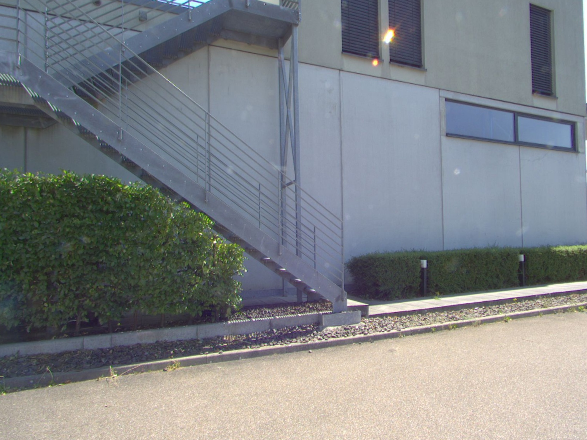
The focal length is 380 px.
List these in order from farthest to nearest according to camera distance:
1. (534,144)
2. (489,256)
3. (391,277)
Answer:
(534,144) → (489,256) → (391,277)

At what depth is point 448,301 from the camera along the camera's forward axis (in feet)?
23.6

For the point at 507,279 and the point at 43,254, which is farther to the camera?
the point at 507,279

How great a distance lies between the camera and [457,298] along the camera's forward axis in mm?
7626

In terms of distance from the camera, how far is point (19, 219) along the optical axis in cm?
434

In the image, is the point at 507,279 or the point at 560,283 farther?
the point at 560,283

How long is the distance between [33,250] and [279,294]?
4.39 meters

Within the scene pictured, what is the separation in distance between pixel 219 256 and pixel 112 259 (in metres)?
1.31

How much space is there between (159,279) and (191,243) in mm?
599

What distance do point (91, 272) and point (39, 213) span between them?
2.68 feet

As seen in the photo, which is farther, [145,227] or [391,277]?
[391,277]

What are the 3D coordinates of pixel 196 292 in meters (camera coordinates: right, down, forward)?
(-1.25, 0.90, 4.98)

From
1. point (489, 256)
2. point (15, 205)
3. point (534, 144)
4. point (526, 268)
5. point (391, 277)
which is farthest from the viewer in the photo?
point (534, 144)

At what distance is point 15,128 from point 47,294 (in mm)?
3293

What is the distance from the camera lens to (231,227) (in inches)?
206

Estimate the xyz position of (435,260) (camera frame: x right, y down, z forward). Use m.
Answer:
(2.94, 0.81, 7.70)

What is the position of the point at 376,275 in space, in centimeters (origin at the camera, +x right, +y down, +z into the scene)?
(160, 104, 727)

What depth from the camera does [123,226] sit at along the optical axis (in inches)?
184

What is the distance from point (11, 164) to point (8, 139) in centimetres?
39

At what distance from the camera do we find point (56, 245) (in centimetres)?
445

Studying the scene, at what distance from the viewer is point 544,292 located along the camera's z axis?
7.97 m

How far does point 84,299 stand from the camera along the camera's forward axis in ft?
16.1

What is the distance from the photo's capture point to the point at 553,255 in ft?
29.6
